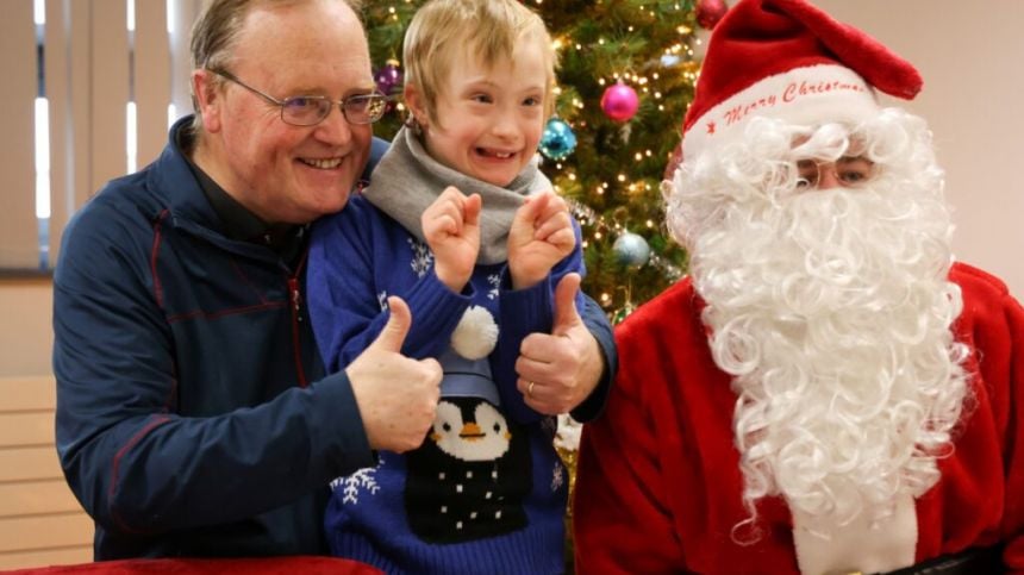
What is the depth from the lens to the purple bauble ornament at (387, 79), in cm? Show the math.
Edges: (390, 58), (390, 95)
Actual size across the view ≈ 11.6 cm
Size in the image = 95 - 58 = 37 px
Focal length ≈ 1020 px
Depth = focal length · actual size / size in the image = 1020 · 11.6 / 37 = 319.8 cm
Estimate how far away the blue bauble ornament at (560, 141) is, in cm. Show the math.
Edges: (558, 117), (558, 160)
Actual size across the view ≈ 13.8 cm
Size in the image = 160 - 117 = 43 px
Depth = focal length · actual size / size in the image = 1020 · 13.8 / 43 = 327.3 cm
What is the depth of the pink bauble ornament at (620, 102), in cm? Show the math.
Edges: (620, 81), (620, 123)
Actual size across the view ≈ 13.9 cm
Size in the image = 123 - 81 = 42 px
Depth = focal length · actual size / size in the image = 1020 · 13.9 / 42 = 337.6 cm
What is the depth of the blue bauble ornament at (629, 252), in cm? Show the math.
Edges: (612, 249), (650, 249)
Actual size across the view ≈ 12.7 cm
Size in the image = 650 - 612 = 38 px
Depth = focal length · actual size / size in the image = 1020 · 12.7 / 38 = 340.9 cm
